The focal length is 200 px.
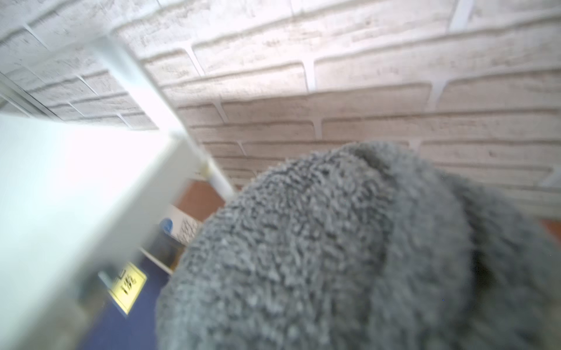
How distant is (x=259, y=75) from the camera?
29.3cm

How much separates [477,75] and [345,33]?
0.493ft

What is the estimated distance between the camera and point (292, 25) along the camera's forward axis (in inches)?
9.32

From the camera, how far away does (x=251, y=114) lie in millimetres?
351

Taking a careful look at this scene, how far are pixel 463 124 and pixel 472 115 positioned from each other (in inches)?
0.54

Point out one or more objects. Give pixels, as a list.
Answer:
- dark grey cloth [334, 257]

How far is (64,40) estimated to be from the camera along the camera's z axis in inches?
12.56

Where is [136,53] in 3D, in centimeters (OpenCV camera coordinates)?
(-21.5, -17.6, 30.8)

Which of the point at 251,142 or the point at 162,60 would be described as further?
the point at 251,142

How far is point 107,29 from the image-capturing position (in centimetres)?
28.7

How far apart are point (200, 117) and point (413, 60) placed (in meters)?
0.34

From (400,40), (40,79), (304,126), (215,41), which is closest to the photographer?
(400,40)

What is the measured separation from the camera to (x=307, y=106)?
31.3cm

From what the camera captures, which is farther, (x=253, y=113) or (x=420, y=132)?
(x=253, y=113)

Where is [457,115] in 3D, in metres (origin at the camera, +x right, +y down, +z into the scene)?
(0.236, -0.069, 0.251)

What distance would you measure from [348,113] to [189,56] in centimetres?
25.4

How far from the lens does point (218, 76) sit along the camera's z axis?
31.0 centimetres

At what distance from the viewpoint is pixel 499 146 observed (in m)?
0.26
